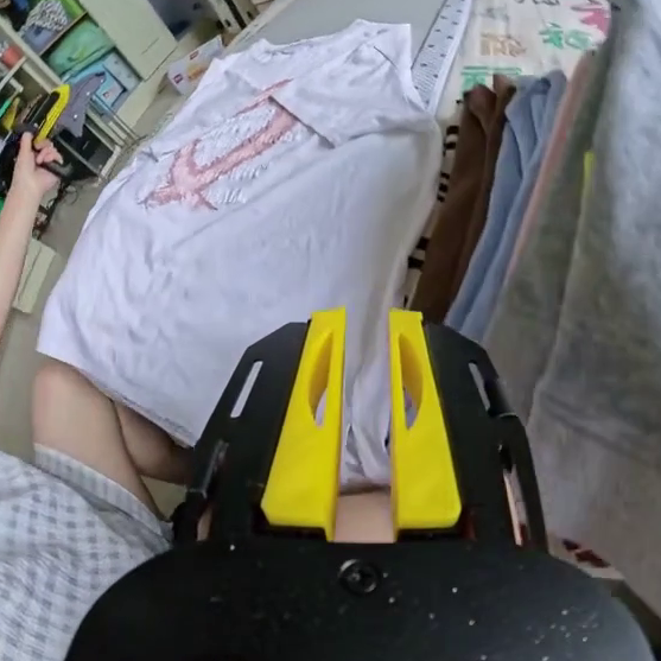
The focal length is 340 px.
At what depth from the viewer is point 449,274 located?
254mm

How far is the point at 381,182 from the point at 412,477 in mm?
310

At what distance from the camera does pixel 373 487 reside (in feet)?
0.762

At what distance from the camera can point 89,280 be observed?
440 millimetres

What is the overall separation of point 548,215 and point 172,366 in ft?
1.159

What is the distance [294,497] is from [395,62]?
531mm

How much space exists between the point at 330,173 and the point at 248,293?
0.511ft

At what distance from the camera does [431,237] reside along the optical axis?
0.271 m

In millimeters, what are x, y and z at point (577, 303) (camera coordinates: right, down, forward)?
(101, -11, 115)

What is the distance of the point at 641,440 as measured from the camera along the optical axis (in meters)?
0.095

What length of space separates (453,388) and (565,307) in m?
0.079

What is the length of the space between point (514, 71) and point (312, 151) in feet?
0.958

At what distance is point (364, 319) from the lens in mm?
275

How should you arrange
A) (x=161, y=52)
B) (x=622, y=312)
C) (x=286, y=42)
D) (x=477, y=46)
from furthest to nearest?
(x=161, y=52) → (x=286, y=42) → (x=477, y=46) → (x=622, y=312)

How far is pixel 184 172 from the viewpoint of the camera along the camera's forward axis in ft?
1.446

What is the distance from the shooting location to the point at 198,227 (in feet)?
1.260

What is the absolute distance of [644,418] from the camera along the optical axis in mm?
93

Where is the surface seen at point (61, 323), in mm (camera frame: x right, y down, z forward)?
(-436, -9, 446)

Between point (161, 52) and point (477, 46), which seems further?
point (161, 52)

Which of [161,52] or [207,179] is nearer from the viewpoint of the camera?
[207,179]

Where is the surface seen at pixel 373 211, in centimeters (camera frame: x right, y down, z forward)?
(4.0, -11.3, 30.7)

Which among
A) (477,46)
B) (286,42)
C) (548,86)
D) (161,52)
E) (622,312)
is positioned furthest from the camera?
(161,52)

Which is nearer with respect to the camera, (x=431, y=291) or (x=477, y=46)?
(x=431, y=291)
